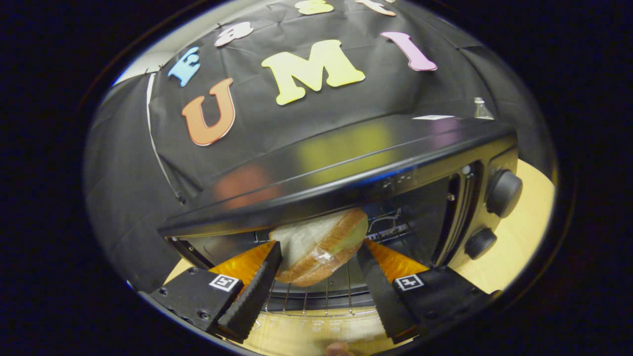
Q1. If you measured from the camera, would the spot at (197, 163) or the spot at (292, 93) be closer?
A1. The spot at (292, 93) is closer.

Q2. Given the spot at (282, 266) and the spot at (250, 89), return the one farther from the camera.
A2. That's the spot at (250, 89).

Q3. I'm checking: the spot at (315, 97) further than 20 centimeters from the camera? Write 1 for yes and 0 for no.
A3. 1

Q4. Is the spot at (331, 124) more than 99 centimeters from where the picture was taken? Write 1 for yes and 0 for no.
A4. 0

